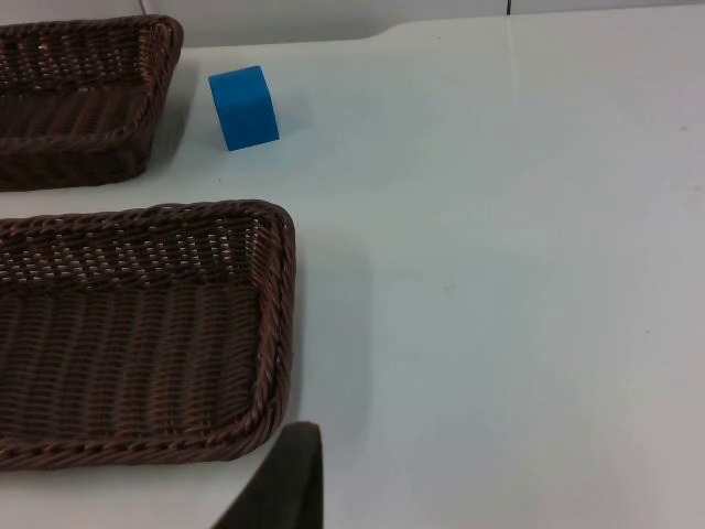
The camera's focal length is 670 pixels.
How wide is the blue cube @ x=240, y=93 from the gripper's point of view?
2 in
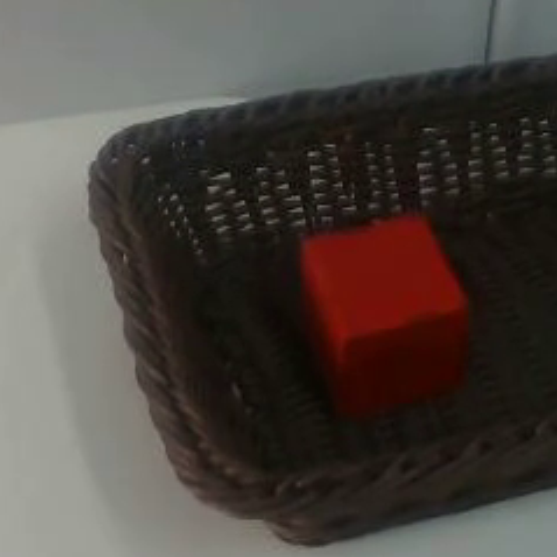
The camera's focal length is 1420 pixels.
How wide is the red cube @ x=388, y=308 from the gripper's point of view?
2 in
